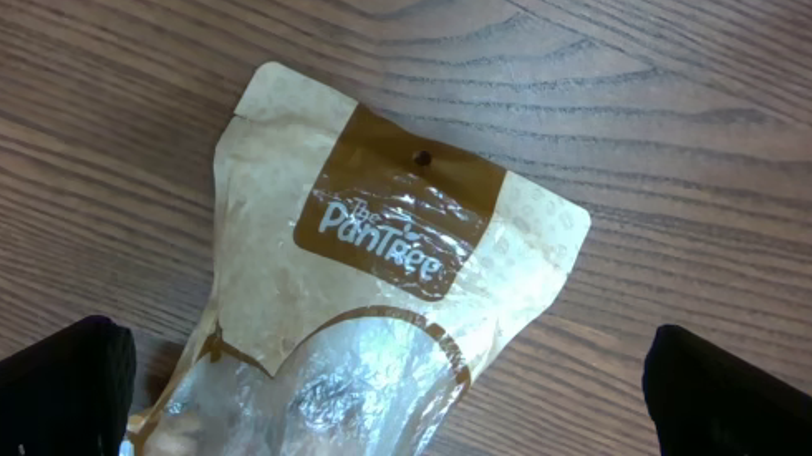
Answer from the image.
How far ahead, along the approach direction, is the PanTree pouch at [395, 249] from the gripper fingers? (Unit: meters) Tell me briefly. 0.108 metres in the pointing direction.
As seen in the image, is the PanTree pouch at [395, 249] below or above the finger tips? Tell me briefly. The PanTree pouch at [395, 249] appears above the finger tips in the image.
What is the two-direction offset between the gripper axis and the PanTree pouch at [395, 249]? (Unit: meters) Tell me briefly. It's 0.004 metres right and 0.056 metres down.
